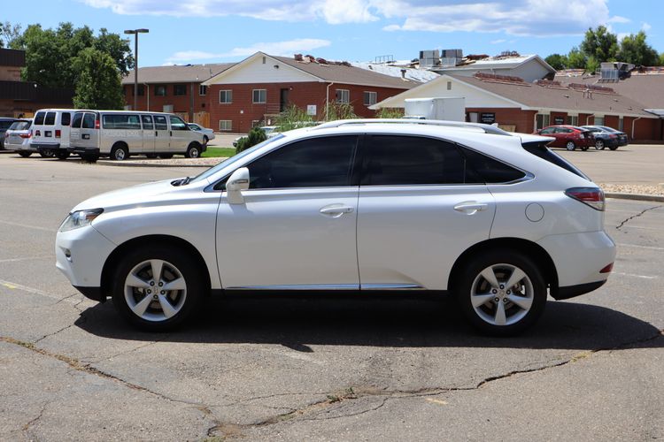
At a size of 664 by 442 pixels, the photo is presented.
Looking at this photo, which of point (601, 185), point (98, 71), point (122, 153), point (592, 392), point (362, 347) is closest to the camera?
point (592, 392)

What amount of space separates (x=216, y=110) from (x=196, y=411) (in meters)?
69.0

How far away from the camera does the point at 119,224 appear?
632 centimetres

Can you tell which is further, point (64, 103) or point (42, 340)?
point (64, 103)

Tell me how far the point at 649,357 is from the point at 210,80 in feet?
222

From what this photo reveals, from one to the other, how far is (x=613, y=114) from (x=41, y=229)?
63129mm

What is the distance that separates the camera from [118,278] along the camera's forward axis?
20.8ft

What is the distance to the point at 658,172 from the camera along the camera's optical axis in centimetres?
2859

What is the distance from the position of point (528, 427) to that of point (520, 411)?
0.26 meters

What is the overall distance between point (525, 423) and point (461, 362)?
47.0 inches

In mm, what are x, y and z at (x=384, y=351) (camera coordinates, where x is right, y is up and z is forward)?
(403, -999, 6090)

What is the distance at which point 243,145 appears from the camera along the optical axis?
94.5ft

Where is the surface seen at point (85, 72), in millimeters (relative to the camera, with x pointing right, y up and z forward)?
(-18393, 11062, 59375)

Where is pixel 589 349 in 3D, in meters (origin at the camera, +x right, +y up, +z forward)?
(2.01, -1.01, 6.23)

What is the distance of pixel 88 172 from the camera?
80.1 ft

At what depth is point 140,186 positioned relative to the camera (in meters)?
7.12

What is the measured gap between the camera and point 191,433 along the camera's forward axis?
4.43 m

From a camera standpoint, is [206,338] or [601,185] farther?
[601,185]

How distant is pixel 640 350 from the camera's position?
20.3 ft

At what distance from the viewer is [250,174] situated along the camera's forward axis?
6473mm

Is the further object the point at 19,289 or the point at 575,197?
the point at 19,289

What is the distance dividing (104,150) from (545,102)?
4031 centimetres

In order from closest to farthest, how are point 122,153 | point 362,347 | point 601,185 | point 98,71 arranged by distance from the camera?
point 362,347
point 601,185
point 122,153
point 98,71
